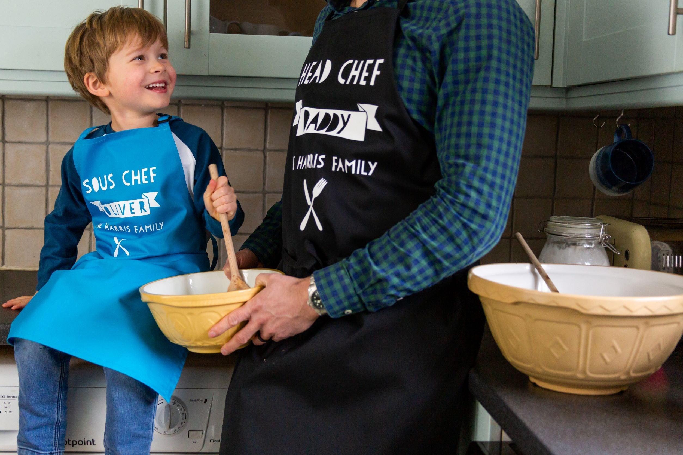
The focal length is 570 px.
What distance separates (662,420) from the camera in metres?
0.64

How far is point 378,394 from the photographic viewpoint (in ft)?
2.62

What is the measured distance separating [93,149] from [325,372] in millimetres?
654

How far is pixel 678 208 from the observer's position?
4.48ft

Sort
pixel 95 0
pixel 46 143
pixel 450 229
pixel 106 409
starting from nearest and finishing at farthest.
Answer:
pixel 450 229
pixel 106 409
pixel 95 0
pixel 46 143

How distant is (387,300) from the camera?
74 centimetres

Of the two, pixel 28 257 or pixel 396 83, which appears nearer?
pixel 396 83

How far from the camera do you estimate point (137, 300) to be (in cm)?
98

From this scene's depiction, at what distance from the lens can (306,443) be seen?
0.81 m

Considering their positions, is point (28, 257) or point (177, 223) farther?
point (28, 257)

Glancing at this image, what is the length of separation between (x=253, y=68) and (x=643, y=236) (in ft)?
2.75

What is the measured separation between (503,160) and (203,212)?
63 cm

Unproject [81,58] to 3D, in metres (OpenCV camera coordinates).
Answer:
(-0.51, -0.33, 1.10)

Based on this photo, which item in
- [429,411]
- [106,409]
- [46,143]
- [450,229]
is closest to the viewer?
[450,229]

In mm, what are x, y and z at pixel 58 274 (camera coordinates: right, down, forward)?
(-523, 86, 1046)

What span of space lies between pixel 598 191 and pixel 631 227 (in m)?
0.53

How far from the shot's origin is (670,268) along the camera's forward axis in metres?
1.04

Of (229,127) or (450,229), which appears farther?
(229,127)

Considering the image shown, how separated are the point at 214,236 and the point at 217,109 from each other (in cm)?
35

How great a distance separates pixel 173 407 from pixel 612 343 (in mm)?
765

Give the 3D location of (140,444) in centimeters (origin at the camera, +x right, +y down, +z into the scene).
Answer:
(-34, 37, 96)

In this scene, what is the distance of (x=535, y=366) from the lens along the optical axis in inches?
27.6

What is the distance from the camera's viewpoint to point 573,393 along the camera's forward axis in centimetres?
71
